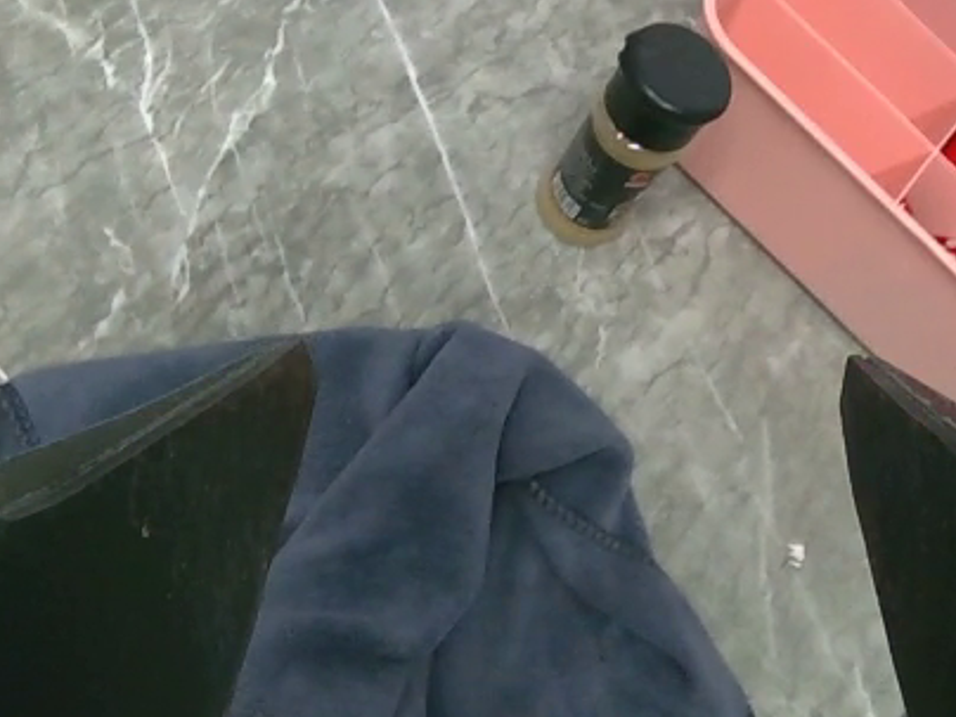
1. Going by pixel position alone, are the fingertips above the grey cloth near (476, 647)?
Yes.
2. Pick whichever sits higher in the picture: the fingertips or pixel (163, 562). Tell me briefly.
In the picture, the fingertips appear higher than pixel (163, 562).
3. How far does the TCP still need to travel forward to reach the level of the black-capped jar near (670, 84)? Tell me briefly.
The axial distance from the jaws to the black-capped jar near (670, 84) is 6.4 in.
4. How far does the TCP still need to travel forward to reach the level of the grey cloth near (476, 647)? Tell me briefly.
The axial distance from the jaws to the grey cloth near (476, 647) is 0.5 in.
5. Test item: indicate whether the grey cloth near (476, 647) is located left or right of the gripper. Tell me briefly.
From the hand's current position, the grey cloth near (476, 647) is to the left.
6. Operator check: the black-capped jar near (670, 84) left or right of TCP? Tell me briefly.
Relative to the gripper, the black-capped jar near (670, 84) is on the right.
